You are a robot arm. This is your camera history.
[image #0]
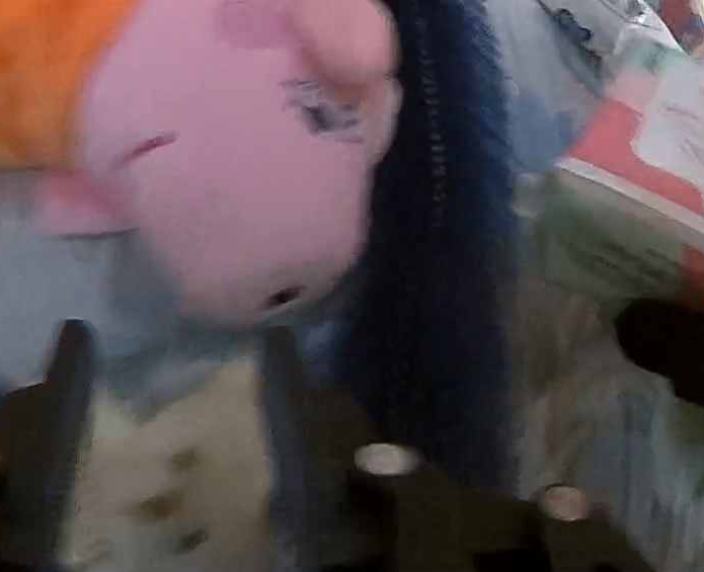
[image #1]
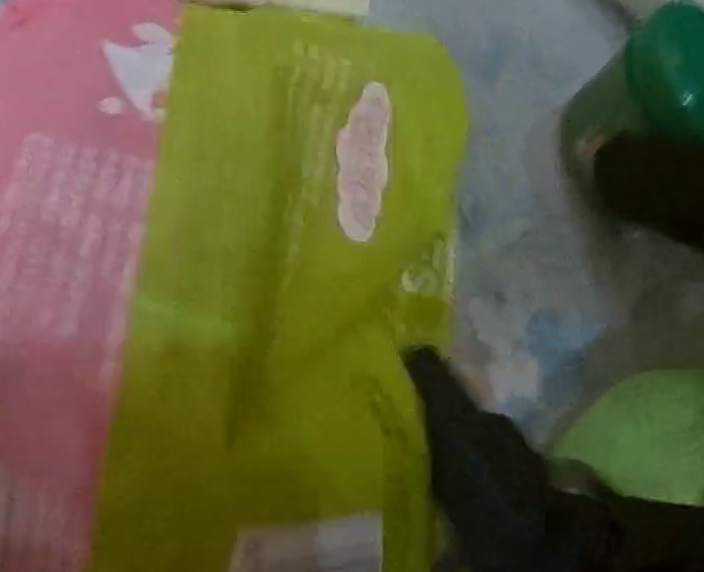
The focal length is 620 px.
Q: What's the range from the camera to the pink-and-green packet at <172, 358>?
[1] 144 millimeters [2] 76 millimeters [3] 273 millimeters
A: 2
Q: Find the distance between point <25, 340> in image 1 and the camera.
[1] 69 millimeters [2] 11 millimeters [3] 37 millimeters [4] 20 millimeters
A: 1
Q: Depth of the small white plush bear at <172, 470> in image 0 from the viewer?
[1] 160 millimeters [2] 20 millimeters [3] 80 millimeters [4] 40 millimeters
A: 1
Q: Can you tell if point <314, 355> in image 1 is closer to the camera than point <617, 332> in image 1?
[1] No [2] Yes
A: 2
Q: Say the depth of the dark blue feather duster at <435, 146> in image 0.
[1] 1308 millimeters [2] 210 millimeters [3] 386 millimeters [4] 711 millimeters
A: 2
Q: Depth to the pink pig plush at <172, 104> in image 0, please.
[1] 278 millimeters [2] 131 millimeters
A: 2
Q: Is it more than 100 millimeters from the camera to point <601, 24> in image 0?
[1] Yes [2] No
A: 1
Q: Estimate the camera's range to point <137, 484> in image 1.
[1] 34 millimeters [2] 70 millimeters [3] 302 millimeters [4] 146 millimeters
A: 2
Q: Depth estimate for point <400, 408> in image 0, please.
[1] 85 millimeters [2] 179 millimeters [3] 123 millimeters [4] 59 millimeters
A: 2
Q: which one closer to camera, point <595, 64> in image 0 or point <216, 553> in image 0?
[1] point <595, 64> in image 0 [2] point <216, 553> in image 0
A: 2
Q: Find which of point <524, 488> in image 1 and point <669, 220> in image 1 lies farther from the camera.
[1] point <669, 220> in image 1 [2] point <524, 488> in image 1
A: 1
